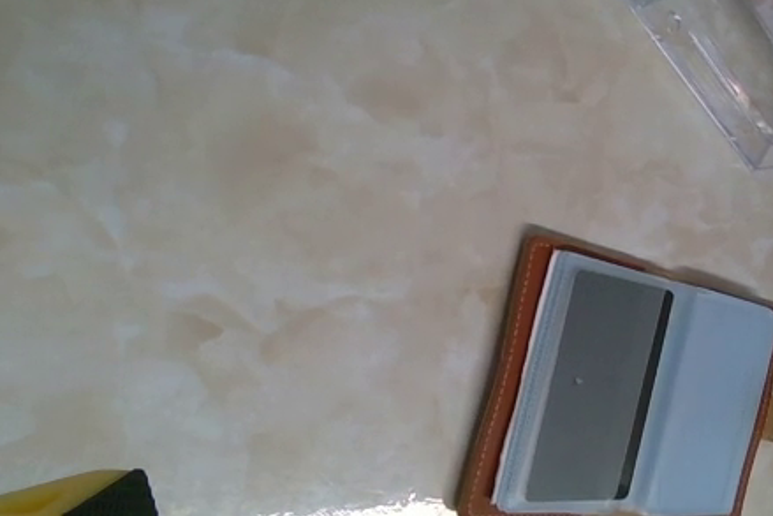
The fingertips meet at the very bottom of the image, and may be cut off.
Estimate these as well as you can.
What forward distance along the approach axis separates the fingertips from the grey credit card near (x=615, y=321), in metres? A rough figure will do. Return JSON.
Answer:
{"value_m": 0.16}
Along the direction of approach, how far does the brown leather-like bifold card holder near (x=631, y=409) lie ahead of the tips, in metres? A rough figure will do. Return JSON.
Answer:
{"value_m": 0.15}
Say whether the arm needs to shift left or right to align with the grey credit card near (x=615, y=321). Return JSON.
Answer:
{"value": "right"}
